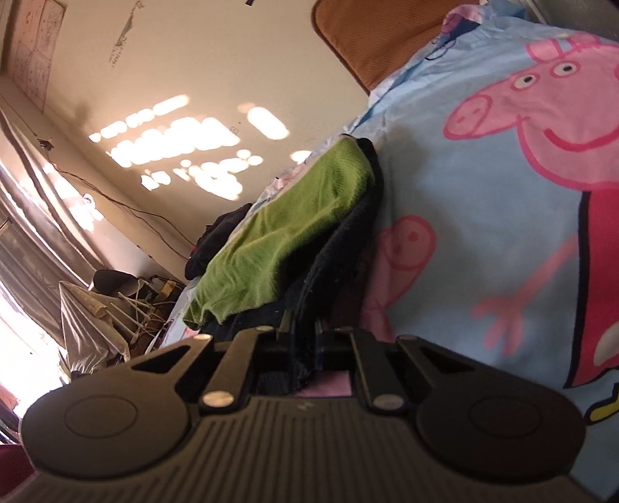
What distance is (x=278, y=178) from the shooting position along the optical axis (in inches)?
30.76

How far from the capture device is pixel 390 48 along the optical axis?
18.68 inches

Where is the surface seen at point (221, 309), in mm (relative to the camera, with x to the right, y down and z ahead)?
(-103, 78, 352)

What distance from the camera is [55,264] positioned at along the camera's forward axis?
3.831 feet

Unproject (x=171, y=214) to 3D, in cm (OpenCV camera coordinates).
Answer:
(-50.3, -13.4, 102.0)

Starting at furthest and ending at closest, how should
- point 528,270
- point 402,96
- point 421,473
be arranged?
point 402,96, point 528,270, point 421,473

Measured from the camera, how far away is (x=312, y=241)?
10.17 inches

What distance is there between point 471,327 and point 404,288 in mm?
56

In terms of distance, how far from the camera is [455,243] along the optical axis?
156 mm

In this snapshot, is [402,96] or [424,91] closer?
[424,91]

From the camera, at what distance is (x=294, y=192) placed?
36.4cm

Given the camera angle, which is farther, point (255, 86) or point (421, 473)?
point (255, 86)

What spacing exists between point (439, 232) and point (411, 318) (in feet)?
0.20

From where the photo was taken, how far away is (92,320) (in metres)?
0.80

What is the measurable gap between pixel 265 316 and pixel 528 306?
0.742ft

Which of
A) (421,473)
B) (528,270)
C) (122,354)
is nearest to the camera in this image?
(421,473)

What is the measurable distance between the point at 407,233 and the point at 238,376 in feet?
0.54

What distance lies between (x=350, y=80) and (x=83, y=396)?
690mm

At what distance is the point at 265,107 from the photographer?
664mm

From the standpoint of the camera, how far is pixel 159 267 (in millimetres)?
1014

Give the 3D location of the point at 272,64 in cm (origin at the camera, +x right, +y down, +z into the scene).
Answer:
(-7.0, -43.9, 58.0)

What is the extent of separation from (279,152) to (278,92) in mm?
171

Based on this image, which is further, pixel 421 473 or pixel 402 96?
pixel 402 96
